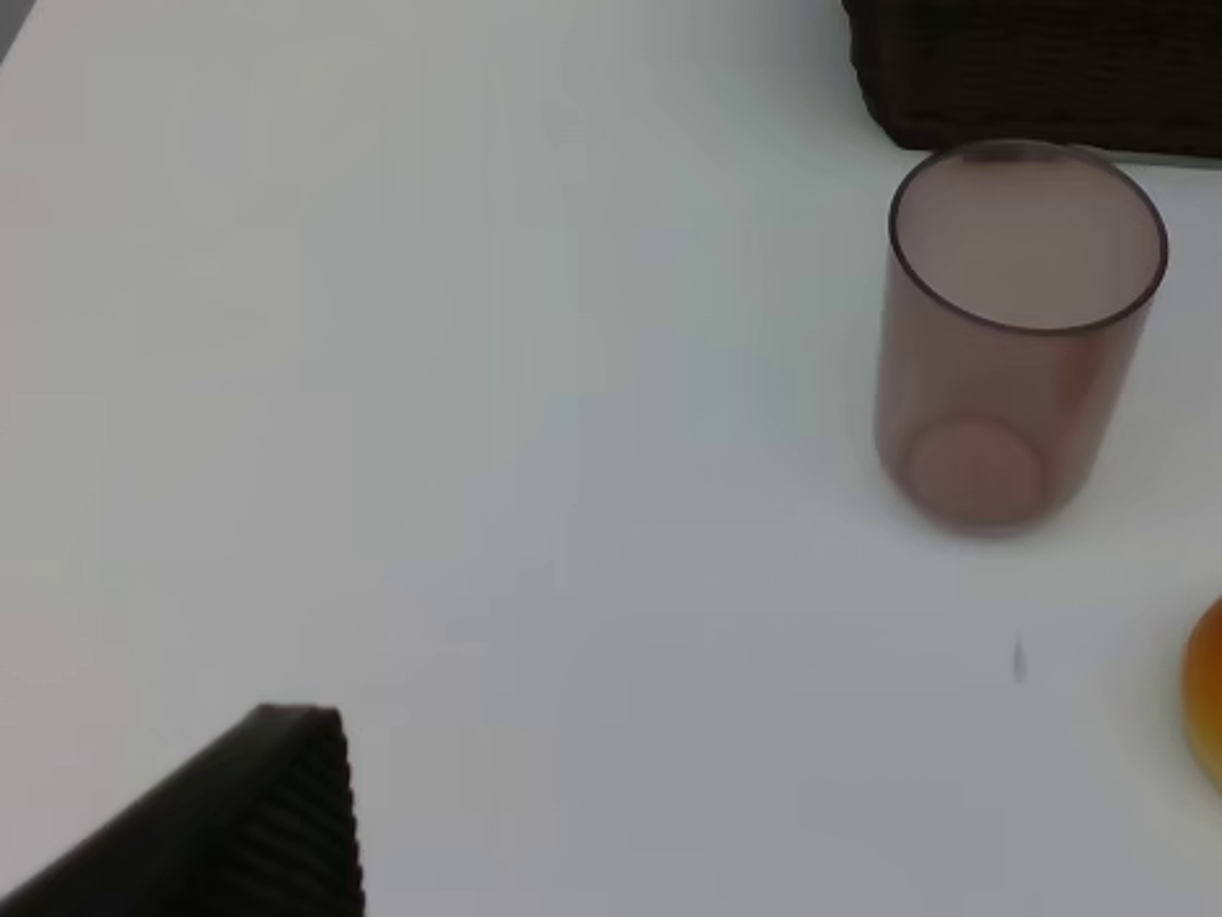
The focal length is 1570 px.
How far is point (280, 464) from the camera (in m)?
0.464
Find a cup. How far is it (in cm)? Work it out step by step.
Position in the image: (1023, 242)
Opposite edges: (1007, 530), (1034, 142)
Apparent size = √((1034 − 1007)² + (530 − 142)²) = 389 px
Real size ≈ 10.9 cm
Depth = focal length × real size / apparent size = 1570 × 10.9 / 389 = 44.0 cm
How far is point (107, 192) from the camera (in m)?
0.533
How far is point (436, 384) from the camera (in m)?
0.486
